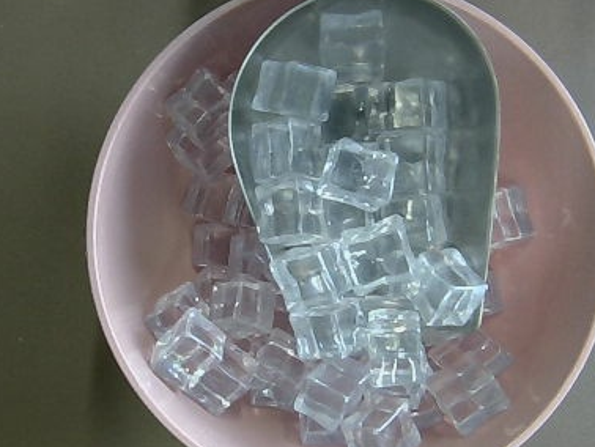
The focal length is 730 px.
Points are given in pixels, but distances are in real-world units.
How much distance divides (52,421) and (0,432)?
0.026m

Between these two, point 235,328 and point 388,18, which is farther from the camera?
point 235,328

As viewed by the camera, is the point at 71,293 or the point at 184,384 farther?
the point at 71,293

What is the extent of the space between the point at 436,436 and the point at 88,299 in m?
0.177

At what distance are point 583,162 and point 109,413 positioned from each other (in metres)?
0.241

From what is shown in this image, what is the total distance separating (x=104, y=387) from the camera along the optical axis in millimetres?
351

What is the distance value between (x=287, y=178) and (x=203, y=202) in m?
0.066

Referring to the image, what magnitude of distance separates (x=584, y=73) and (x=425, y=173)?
163 mm

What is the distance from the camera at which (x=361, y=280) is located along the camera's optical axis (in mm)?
286

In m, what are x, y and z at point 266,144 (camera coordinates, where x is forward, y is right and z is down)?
(0.287, -0.012, -0.031)

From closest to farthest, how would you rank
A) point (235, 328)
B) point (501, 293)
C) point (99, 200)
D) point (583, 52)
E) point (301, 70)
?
point (99, 200), point (301, 70), point (235, 328), point (501, 293), point (583, 52)

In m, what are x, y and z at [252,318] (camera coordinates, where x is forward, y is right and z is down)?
(0.311, -0.019, 0.041)

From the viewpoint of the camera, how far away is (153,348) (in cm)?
29.9

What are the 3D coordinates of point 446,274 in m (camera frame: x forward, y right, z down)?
(0.289, 0.057, 0.020)

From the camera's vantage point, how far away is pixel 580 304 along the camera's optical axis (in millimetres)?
301

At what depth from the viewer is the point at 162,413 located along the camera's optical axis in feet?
0.851

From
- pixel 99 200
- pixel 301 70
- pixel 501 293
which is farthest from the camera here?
pixel 501 293

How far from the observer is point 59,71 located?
364 millimetres

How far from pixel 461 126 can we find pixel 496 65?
0.117 ft

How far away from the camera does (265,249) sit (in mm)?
287

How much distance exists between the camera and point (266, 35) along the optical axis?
0.266 metres

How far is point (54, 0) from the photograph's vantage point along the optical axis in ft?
1.204
